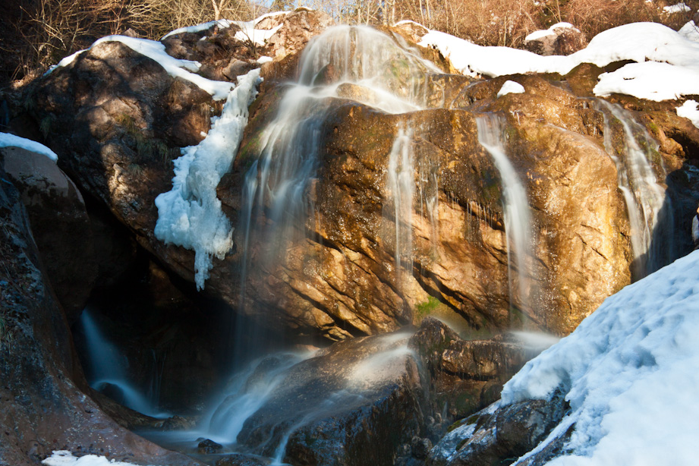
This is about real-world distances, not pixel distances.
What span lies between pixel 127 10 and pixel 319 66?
28.3 ft

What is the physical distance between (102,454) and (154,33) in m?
16.0

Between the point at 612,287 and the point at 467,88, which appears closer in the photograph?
the point at 612,287

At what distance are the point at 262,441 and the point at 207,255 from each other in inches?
149

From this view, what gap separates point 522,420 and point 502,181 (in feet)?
15.2

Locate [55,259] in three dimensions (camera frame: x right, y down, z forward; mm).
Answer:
(-4594, 411, 7821)

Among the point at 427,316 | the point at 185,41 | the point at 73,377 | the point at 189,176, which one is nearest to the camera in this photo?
the point at 73,377

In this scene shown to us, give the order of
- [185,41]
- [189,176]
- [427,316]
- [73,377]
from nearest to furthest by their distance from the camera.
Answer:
[73,377] < [427,316] < [189,176] < [185,41]

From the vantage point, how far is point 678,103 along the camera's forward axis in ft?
26.7

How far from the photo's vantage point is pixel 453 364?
18.9 feet

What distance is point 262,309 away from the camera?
8.33 m

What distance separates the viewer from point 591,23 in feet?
43.4

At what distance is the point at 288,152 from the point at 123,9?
460 inches

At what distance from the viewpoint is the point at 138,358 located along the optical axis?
893 cm

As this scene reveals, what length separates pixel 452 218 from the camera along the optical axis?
6.92 meters

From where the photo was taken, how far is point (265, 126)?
897cm

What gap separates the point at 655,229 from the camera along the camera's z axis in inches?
272

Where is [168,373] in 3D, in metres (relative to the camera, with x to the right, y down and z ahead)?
(-3.21, 2.51, 8.83)

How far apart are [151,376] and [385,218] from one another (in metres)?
5.19

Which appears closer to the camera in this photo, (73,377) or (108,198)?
(73,377)

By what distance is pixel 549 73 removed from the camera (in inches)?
388

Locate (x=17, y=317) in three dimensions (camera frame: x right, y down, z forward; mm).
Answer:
(-2781, 709, 4183)
